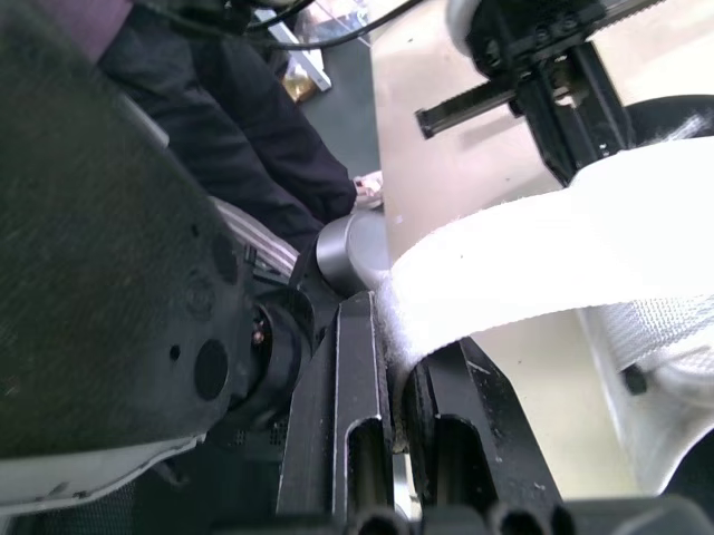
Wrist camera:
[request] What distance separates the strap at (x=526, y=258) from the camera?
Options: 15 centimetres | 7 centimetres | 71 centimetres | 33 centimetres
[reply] 7 centimetres
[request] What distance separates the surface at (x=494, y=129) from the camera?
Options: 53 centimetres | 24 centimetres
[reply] 24 centimetres
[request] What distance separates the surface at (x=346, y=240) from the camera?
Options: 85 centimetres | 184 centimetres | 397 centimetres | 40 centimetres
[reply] 40 centimetres
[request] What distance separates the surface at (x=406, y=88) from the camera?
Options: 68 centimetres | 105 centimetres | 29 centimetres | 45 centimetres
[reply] 29 centimetres
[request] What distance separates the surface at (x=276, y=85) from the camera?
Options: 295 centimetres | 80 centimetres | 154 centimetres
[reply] 80 centimetres
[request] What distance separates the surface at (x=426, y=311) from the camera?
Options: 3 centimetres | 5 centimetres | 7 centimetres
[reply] 7 centimetres
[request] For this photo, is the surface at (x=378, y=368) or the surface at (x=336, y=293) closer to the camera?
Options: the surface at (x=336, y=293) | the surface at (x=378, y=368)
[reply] the surface at (x=378, y=368)
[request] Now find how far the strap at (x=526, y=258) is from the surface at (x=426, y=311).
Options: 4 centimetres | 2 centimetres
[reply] 2 centimetres
